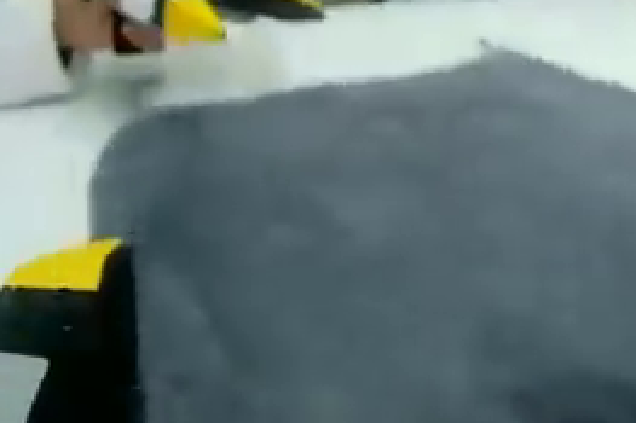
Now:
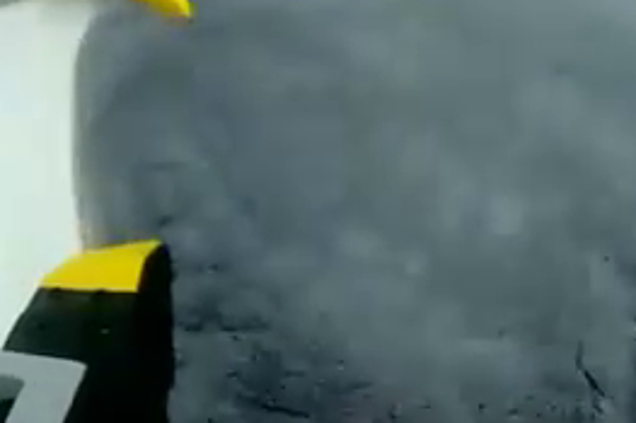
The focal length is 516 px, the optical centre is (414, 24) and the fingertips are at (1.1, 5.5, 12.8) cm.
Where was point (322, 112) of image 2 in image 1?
[309, 259]
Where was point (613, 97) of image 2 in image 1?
[578, 255]
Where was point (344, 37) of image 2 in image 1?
[332, 182]
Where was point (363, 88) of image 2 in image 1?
[347, 239]
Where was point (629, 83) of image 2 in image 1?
[595, 240]
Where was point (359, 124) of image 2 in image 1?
[341, 276]
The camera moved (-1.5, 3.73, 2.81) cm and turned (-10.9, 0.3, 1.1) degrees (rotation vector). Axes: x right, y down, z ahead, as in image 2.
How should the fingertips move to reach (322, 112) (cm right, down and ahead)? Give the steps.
Match in image 1: (309, 259)
Lens distortion: too large to triangulate
Depth: about 15.5 cm
Right of the camera = (x - centre x) * depth / focal length = (322 - 414) * 15.5 / 516 = -2.8 cm
Down from the camera = (y - centre y) * depth / focal length = (112 - 24) * 15.5 / 516 = 2.6 cm
Offset = (right, down, depth) - fingertips = (-2.8, 2.6, 15.5) - (1.1, 5.5, 12.8) = (-3.9, -2.9, 2.7) cm
Would closing now pinch that exact spot? no
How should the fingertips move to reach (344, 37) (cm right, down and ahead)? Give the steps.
Match in image 1: (332, 182)
Lens distortion: too large to triangulate
Depth: about 21.7 cm
Right of the camera = (x - centre x) * depth / focal length = (344 - 414) * 21.7 / 516 = -2.9 cm
Down from the camera = (y - centre y) * depth / focal length = (37 - 24) * 21.7 / 516 = 0.5 cm
Offset = (right, down, depth) - fingertips = (-2.9, 0.5, 21.7) - (1.1, 5.5, 12.8) = (-4.0, -5.0, 8.9) cm
Would closing now pinch that exact spot? no
